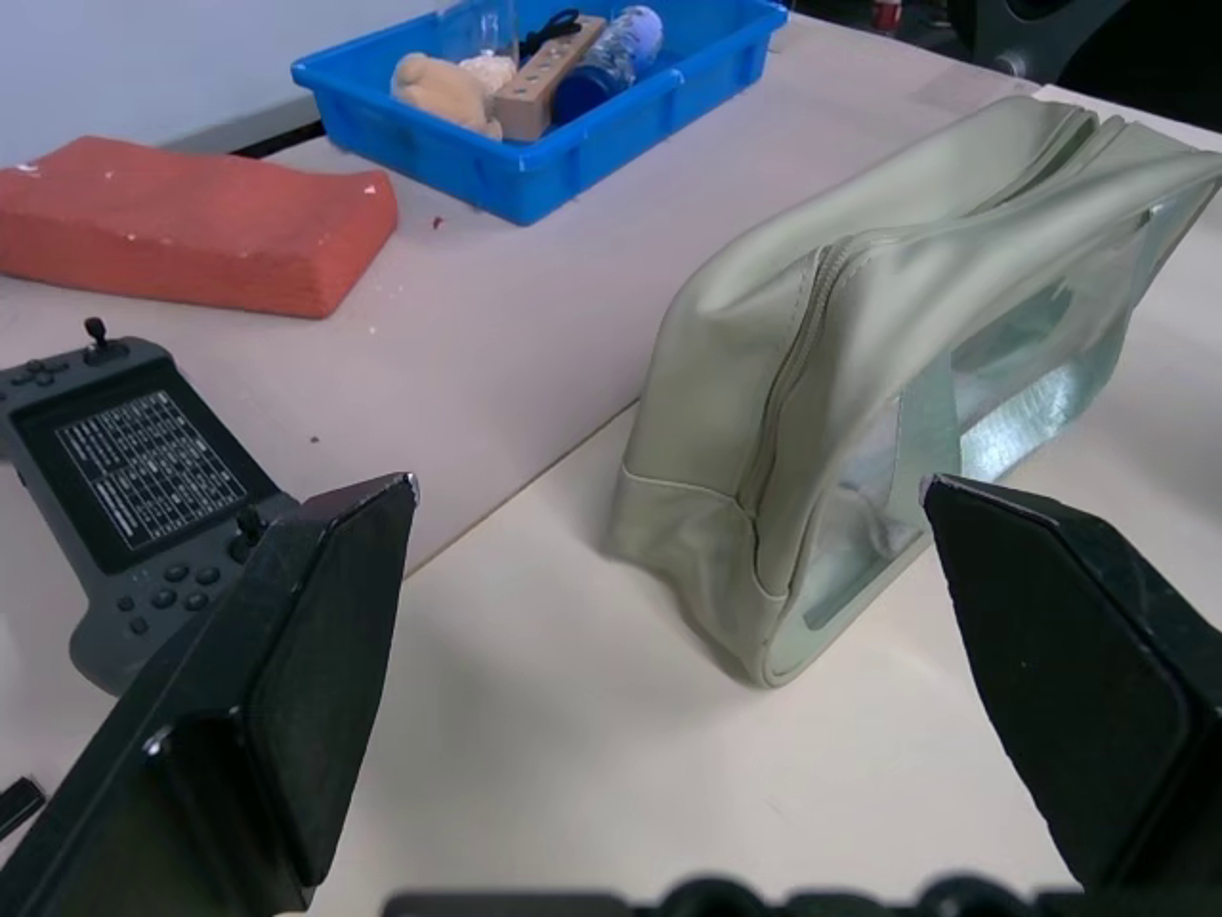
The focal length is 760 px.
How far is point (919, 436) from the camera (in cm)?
25.2
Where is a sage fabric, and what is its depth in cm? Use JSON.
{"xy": [923, 319], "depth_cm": 20.2}
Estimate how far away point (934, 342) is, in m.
0.203
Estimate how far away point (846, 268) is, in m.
0.206
